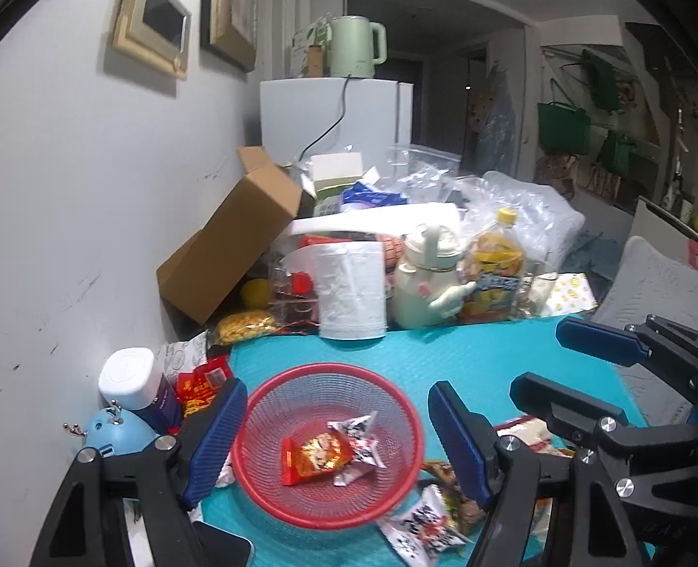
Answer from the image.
### From the camera, how far is the point at (x=201, y=212) in centimetres?
58.3

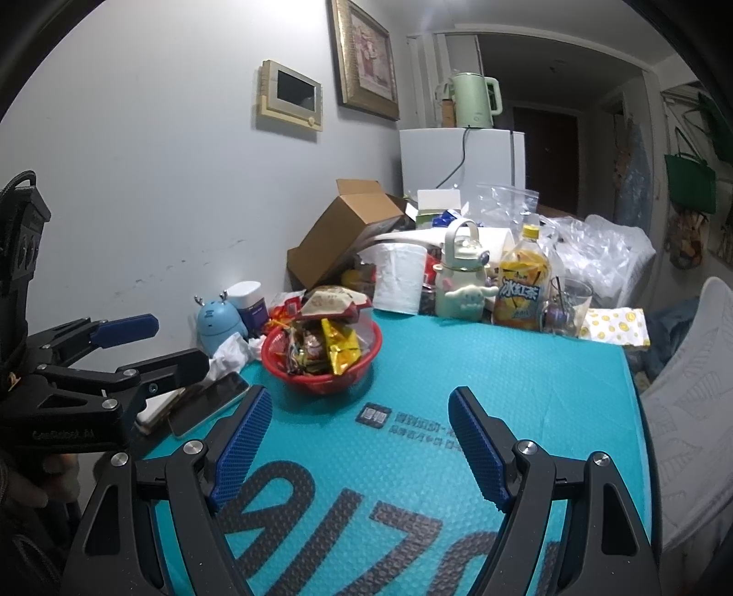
### From the camera, how far is the point at (x=511, y=333) in centimetres?
43.1

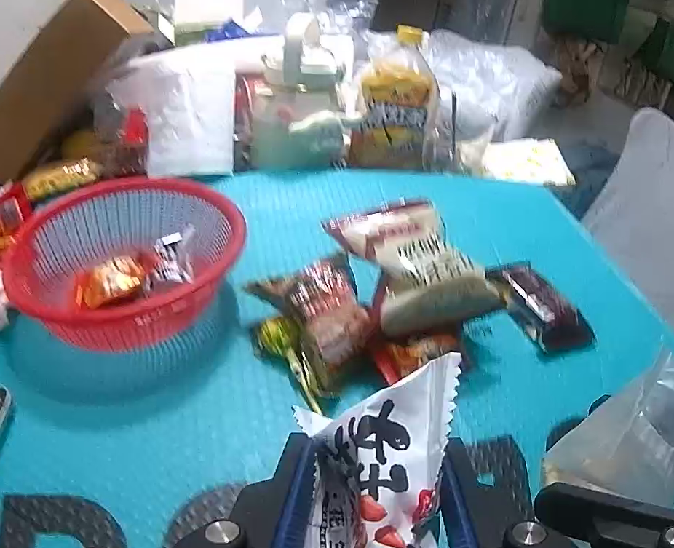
### From the camera, how far is the point at (x=108, y=1) in centimetres?
41.4

